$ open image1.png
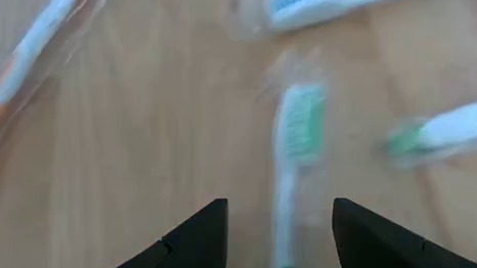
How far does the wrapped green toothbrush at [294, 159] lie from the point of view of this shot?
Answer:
0.121 meters
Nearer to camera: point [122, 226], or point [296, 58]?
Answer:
point [122, 226]
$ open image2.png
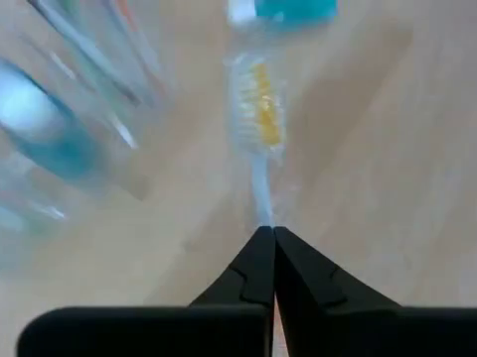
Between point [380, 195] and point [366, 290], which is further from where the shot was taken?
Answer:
point [380, 195]
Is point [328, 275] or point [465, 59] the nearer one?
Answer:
point [328, 275]
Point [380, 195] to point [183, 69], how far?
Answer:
0.177 meters
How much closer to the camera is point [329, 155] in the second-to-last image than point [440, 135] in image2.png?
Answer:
0.122 meters
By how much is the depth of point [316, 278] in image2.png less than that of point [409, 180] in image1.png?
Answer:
0.049 meters
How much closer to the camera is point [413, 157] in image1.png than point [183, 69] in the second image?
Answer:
0.131 meters
